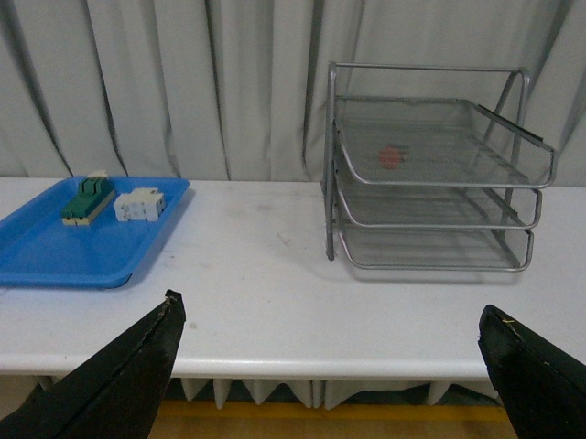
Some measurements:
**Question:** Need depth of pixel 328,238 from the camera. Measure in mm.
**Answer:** The depth is 555 mm.

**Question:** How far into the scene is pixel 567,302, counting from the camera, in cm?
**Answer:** About 48.0 cm from the camera.

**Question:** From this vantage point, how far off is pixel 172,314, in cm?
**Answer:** It's 9.2 cm away.

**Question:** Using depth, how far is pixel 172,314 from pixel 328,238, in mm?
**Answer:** Approximately 471 mm.

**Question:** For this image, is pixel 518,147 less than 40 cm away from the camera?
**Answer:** No.

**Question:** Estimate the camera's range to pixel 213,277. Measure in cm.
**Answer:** Its depth is about 51.2 cm.

